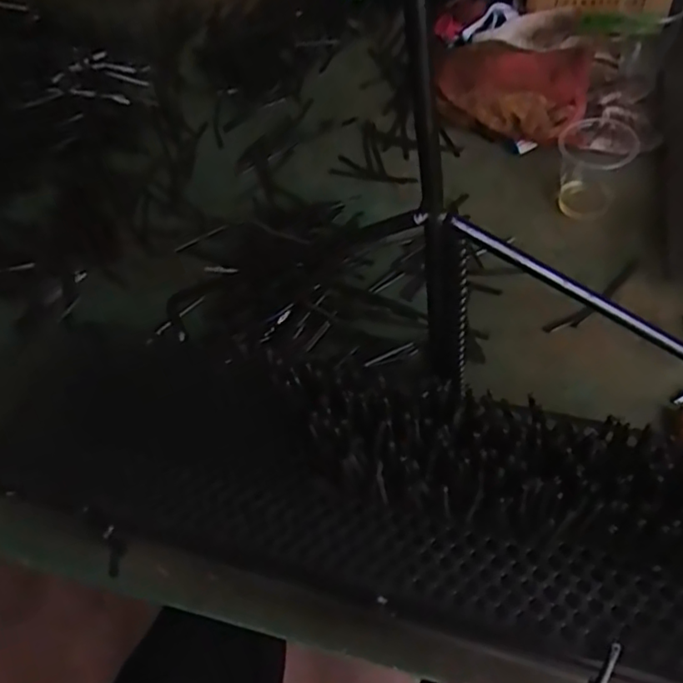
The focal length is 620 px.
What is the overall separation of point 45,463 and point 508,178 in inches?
19.62

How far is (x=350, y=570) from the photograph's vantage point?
0.357 metres

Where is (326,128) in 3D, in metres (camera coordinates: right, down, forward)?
(-0.017, -0.242, 0.711)

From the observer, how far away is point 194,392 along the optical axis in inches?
18.08

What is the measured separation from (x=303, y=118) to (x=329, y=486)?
493 millimetres

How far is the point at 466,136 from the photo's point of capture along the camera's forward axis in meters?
0.648

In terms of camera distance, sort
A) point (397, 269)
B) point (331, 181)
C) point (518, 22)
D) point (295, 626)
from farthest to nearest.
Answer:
1. point (518, 22)
2. point (331, 181)
3. point (397, 269)
4. point (295, 626)

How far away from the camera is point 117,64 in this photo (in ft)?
2.444

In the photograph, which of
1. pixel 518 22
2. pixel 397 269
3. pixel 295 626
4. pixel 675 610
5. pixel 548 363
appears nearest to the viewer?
pixel 675 610

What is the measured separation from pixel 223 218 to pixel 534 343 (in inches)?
12.81

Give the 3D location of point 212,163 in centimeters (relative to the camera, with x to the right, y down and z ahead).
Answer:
(-14.2, -19.6, 68.6)

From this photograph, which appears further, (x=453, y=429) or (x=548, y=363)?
(x=548, y=363)

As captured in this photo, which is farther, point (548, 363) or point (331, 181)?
point (331, 181)

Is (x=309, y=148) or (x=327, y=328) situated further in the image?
(x=309, y=148)

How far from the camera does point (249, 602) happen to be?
0.427 metres

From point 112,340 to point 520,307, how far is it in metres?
0.359

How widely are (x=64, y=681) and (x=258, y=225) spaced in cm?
85.1

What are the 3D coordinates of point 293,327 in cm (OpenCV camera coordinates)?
(-4.2, -1.2, 54.7)

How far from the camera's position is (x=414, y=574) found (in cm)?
35.1

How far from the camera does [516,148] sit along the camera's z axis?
639mm

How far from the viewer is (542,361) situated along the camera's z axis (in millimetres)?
519

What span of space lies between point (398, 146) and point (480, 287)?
0.207 meters

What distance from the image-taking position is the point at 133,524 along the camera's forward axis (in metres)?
0.412
